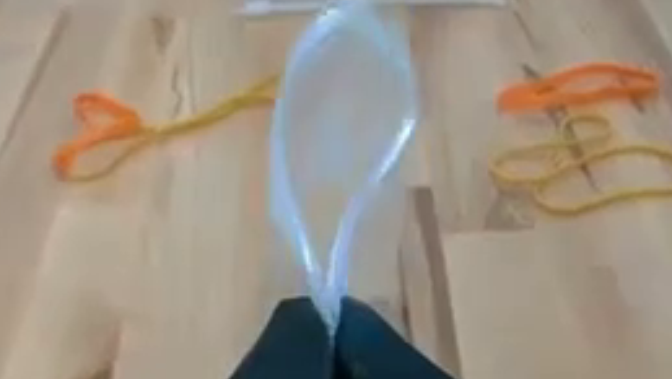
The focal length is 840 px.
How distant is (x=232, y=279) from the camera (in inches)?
13.86

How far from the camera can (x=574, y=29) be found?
0.485m

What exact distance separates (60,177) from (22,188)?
0.020 m

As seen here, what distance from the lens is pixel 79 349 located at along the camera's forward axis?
1.072ft

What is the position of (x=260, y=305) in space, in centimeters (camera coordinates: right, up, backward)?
(-3.1, -4.7, -34.0)

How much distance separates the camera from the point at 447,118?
1.405 feet

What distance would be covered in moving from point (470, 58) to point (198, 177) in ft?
0.548

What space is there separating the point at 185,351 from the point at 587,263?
16.5 centimetres

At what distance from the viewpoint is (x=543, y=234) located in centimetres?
36.3

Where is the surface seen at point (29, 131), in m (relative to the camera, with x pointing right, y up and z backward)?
(-0.166, 0.032, -0.441)

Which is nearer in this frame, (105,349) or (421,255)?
(105,349)

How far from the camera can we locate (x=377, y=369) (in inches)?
3.33

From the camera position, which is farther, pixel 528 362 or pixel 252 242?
pixel 252 242

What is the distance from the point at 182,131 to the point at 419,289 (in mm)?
160

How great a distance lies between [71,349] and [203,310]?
5.5cm

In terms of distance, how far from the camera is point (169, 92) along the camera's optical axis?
461 millimetres

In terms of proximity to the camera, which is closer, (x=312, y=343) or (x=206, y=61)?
(x=312, y=343)

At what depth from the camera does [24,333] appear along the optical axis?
1.095 feet

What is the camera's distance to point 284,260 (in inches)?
14.13

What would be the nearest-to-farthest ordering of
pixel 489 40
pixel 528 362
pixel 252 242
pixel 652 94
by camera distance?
1. pixel 528 362
2. pixel 252 242
3. pixel 652 94
4. pixel 489 40

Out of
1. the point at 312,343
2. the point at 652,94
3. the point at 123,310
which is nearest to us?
the point at 312,343

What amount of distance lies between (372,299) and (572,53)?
206 millimetres

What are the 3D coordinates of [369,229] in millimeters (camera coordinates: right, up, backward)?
(14, -18, -371)
